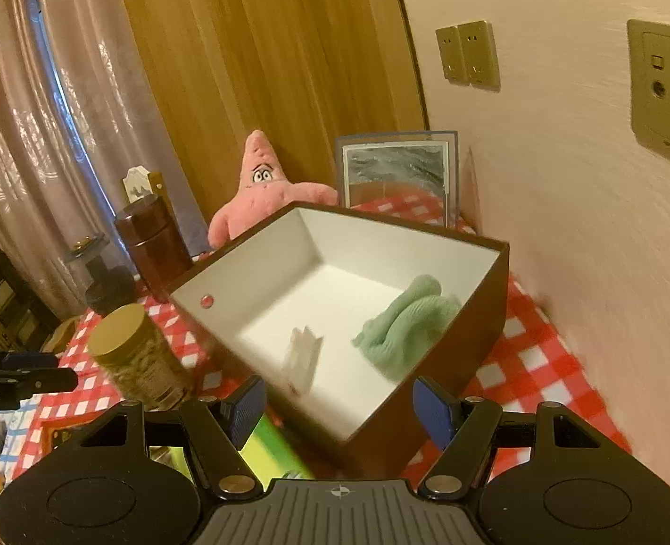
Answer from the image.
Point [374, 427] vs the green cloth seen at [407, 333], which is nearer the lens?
point [374, 427]
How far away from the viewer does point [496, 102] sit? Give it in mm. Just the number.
371
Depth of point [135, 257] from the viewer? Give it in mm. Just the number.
591
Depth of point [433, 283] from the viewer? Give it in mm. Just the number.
379
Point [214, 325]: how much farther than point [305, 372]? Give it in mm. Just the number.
77
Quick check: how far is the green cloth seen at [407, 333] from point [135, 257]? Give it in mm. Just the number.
526
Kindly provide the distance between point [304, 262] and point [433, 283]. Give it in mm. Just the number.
263
